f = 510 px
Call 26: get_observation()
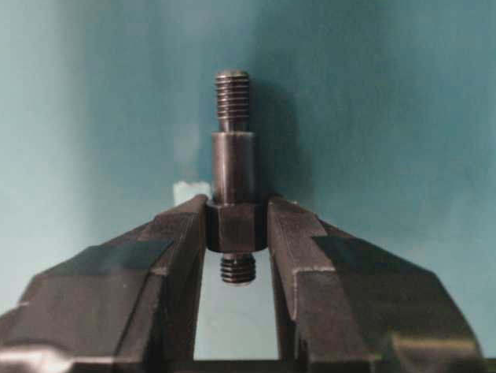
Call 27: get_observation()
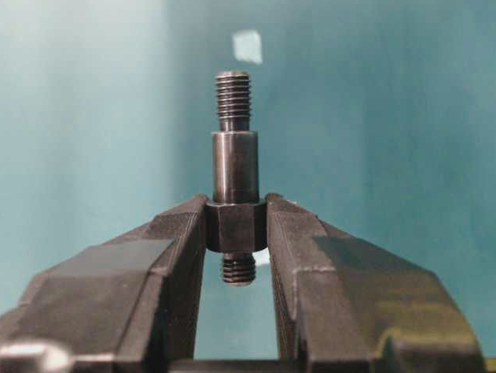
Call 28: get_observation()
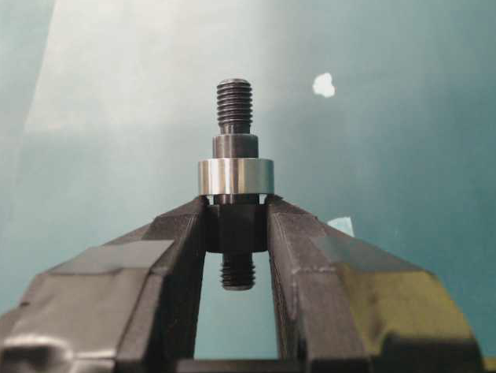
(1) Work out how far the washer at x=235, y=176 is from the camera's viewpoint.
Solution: 6.1in
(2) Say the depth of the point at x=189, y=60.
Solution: 12.8in
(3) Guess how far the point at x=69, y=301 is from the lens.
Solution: 2.8in
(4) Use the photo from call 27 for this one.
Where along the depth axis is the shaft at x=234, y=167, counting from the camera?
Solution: 6.0in
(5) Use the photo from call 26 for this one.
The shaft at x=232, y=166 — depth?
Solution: 6.1in
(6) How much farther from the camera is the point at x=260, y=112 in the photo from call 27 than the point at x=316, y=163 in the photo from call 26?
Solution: 2.5in
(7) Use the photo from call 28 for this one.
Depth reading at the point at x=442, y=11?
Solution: 12.3in
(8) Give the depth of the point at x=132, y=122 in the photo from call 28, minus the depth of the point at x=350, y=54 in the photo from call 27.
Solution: 2.7in
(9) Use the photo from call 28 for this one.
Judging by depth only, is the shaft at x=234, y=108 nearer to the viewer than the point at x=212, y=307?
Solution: yes
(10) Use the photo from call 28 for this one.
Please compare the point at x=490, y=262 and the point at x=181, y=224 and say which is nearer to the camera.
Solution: the point at x=181, y=224
